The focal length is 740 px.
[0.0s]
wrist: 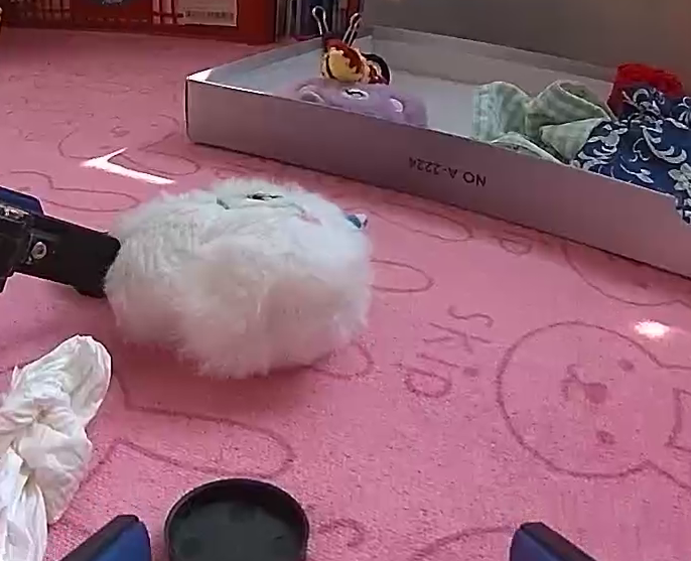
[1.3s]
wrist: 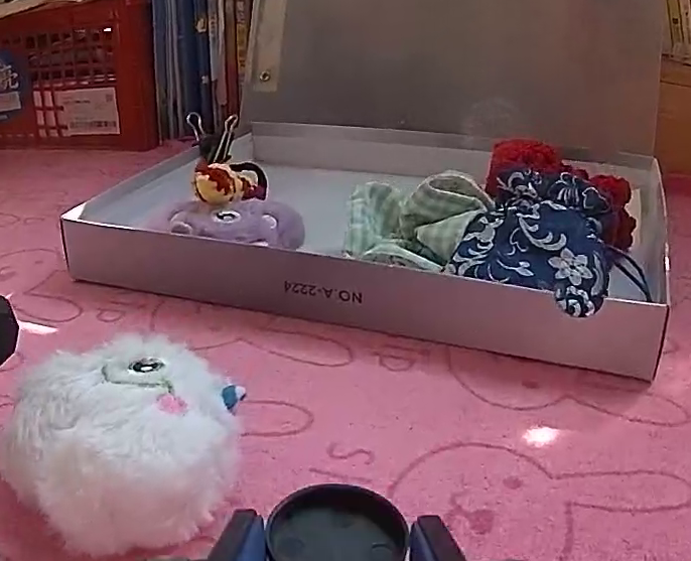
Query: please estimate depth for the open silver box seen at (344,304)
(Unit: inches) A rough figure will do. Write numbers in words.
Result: thirteen inches
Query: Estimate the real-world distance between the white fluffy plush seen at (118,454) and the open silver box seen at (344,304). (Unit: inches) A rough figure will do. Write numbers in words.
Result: six inches
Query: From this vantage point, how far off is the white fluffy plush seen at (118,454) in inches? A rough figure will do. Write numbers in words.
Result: eight inches
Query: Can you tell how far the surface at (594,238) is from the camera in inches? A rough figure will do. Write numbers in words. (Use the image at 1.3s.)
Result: thirteen inches
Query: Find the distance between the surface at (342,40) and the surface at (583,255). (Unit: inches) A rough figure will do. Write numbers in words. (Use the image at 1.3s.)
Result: twelve inches
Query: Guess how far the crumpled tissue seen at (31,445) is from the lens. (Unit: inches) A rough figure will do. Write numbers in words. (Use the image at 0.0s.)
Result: six inches
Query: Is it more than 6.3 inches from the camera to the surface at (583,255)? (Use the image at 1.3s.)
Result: yep
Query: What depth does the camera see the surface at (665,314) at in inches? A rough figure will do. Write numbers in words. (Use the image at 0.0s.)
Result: eleven inches
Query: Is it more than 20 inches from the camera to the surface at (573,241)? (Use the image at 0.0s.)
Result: nope
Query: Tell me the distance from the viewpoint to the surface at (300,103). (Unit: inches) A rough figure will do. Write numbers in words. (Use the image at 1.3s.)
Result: twenty-two inches
